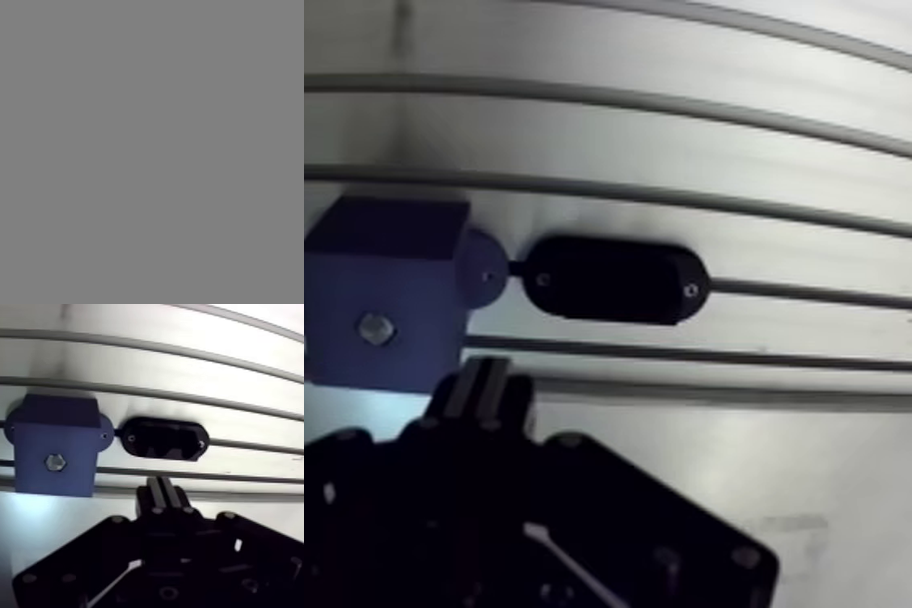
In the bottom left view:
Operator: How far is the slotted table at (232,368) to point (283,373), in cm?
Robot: Estimated: 7.8 cm.
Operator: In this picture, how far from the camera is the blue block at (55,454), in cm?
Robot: Looks like 26.1 cm.
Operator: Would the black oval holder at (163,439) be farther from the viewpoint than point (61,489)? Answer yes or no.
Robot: Yes.
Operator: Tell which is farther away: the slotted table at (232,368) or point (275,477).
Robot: I think point (275,477).
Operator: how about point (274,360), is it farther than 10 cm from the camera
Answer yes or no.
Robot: Yes.
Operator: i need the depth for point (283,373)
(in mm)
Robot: 353 mm, roughly.
